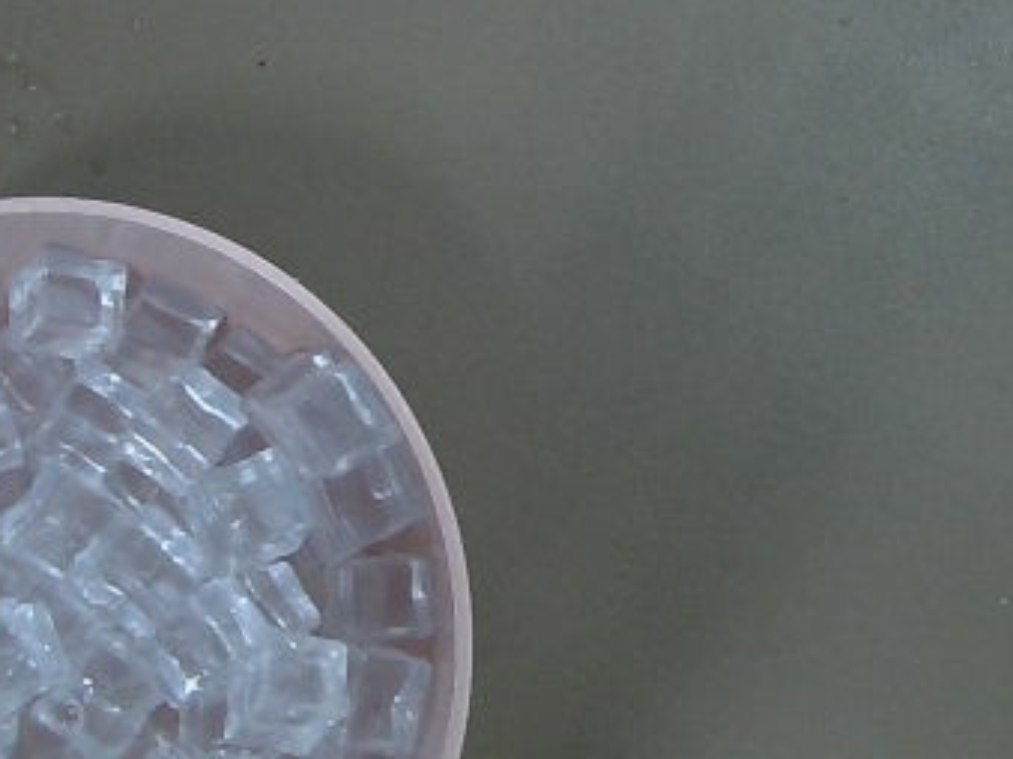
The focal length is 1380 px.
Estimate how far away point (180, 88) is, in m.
0.42
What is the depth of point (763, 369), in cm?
39.3
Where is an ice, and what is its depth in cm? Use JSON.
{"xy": [375, 596], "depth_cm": 33.4}
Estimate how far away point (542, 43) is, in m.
0.41
